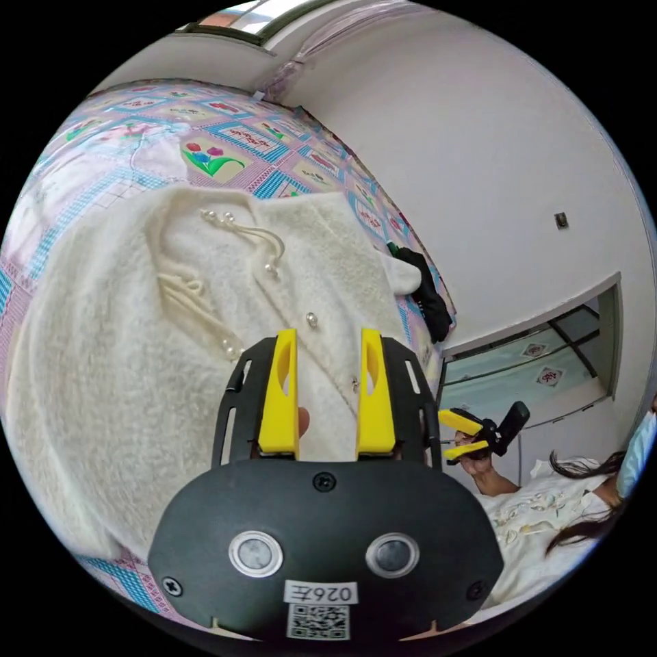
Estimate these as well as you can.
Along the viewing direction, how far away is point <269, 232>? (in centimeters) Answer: 21.6
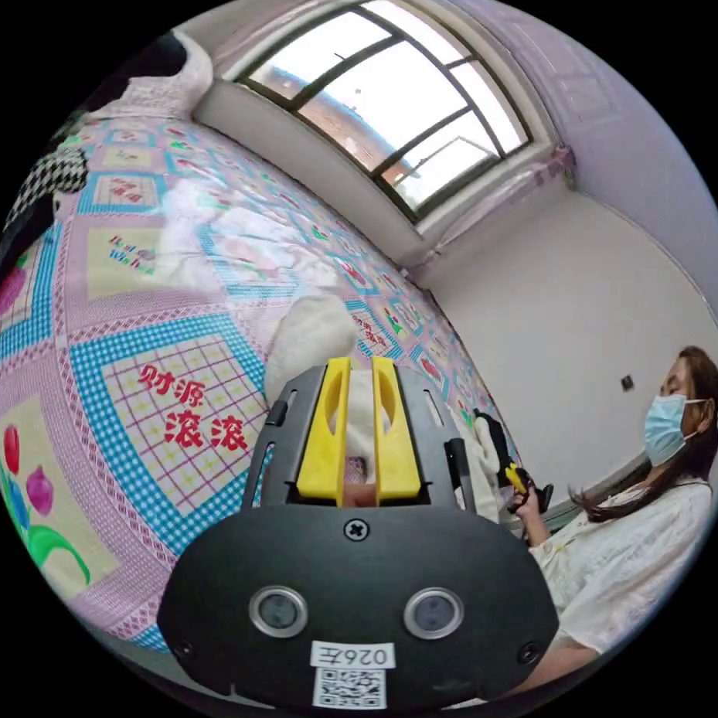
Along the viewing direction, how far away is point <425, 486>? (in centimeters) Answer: 6.2
